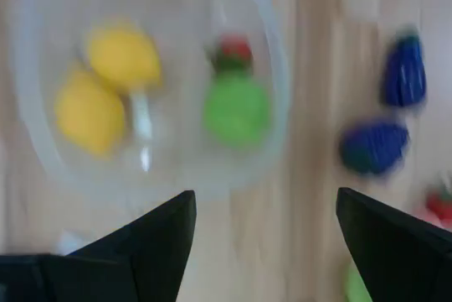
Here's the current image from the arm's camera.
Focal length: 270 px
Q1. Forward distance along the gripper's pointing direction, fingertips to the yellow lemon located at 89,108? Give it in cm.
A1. Around 7.6 centimeters.

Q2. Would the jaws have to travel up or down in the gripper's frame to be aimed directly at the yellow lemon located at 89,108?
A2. Up.

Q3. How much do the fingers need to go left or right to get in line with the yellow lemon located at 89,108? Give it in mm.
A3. Left 107 millimeters.

